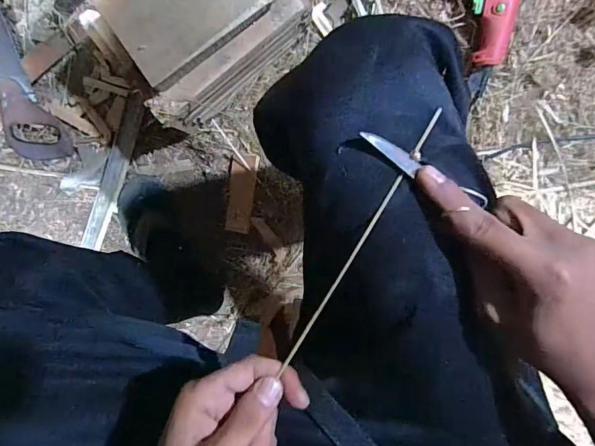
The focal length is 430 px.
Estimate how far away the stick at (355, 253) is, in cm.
26.3
